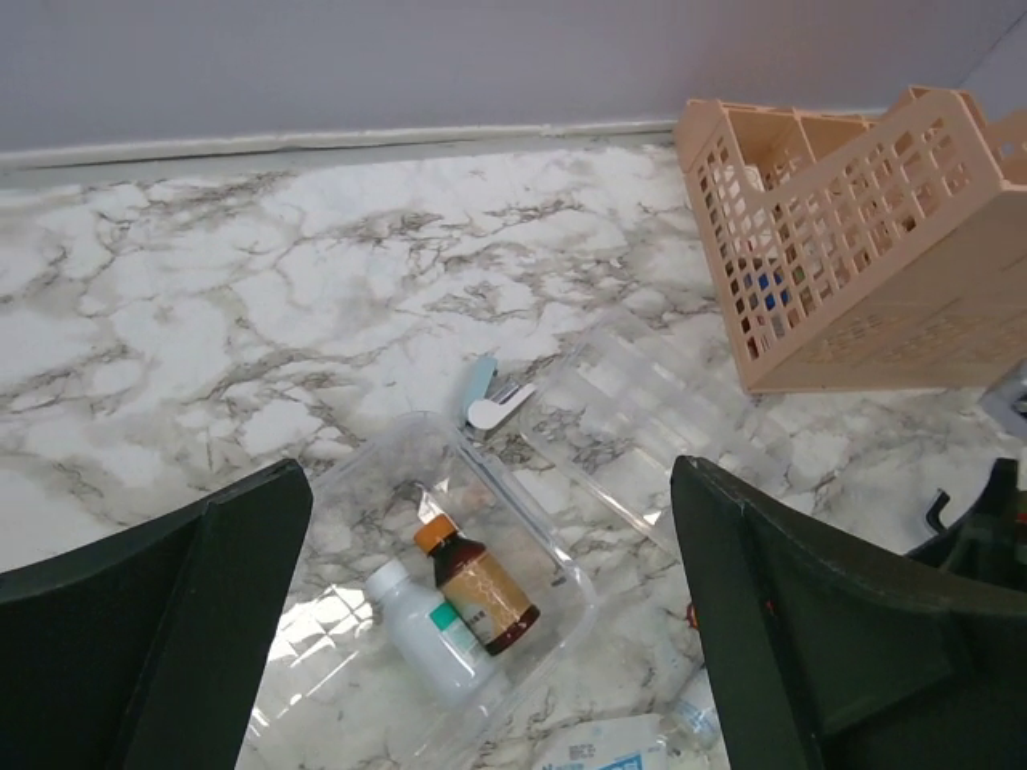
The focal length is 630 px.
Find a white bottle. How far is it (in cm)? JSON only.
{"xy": [437, 642], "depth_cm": 39.9}
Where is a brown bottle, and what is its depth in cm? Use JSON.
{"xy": [487, 597], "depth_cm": 41.6}
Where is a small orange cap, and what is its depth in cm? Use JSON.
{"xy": [440, 528], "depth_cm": 43.5}
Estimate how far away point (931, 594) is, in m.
0.067
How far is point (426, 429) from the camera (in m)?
0.499
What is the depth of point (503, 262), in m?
0.581
